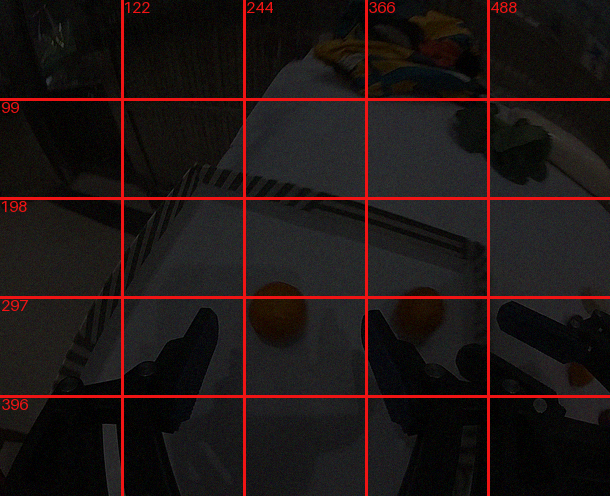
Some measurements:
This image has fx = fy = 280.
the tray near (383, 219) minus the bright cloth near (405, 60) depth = -0.140 m
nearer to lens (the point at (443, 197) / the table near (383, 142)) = The point at (443, 197)
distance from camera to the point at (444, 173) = 0.267 m
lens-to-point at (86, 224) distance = 1.147 m
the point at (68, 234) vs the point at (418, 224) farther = The point at (68, 234)
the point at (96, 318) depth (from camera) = 0.128 m
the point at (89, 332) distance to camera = 0.122 m
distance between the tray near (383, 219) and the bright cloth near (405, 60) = 0.307 m
